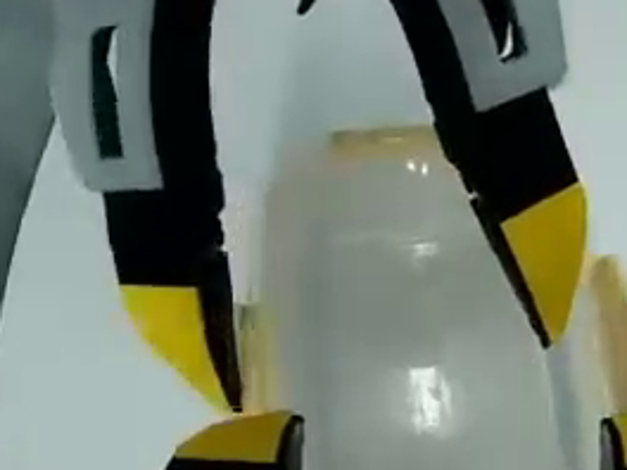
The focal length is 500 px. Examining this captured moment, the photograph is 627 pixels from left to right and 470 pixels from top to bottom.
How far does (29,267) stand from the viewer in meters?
0.282

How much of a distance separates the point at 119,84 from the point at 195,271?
0.138ft

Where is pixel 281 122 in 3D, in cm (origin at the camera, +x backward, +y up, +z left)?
(-28.3, 6.4, 2.0)

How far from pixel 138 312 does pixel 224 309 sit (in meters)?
0.021

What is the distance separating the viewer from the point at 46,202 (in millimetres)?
300

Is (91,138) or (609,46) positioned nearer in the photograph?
(91,138)

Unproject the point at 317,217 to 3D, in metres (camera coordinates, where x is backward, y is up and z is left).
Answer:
(-0.251, 0.009, -0.002)

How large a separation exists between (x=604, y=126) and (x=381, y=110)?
0.126 meters

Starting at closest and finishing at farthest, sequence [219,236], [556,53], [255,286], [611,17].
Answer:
[556,53], [219,236], [255,286], [611,17]

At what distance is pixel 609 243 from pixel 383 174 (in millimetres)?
119

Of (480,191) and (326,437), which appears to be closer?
(480,191)

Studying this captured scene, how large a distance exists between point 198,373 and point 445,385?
0.121 meters

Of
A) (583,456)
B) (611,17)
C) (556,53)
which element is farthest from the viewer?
(611,17)

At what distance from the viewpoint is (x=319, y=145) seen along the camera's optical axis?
0.270 metres

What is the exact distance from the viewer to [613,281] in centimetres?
19.9

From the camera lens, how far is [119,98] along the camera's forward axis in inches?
3.57

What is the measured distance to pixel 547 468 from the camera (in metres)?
0.178

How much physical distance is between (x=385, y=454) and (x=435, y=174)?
138mm

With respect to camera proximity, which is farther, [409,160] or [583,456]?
[409,160]

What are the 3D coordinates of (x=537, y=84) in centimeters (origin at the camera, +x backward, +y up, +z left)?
(-8.5, 2.9, -4.2)

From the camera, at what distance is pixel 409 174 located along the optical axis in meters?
0.250

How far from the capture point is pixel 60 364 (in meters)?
0.250

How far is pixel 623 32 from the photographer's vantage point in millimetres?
260
